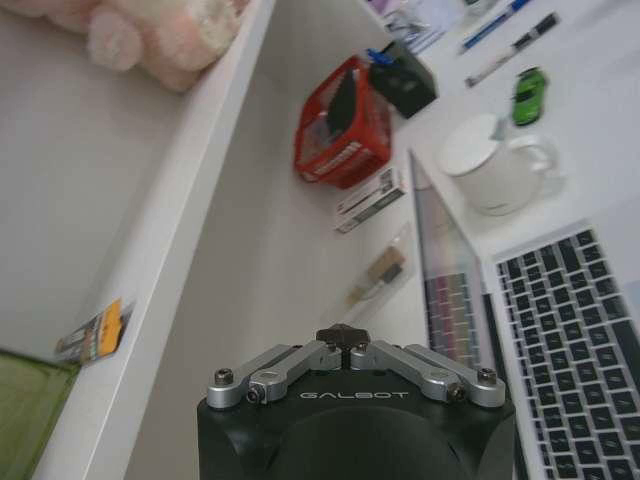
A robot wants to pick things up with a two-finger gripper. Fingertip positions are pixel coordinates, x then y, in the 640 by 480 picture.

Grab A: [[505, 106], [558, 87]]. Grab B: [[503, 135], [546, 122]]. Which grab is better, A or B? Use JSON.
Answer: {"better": "A", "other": "misses"}

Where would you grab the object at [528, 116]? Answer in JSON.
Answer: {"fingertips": [[509, 105], [551, 90]]}

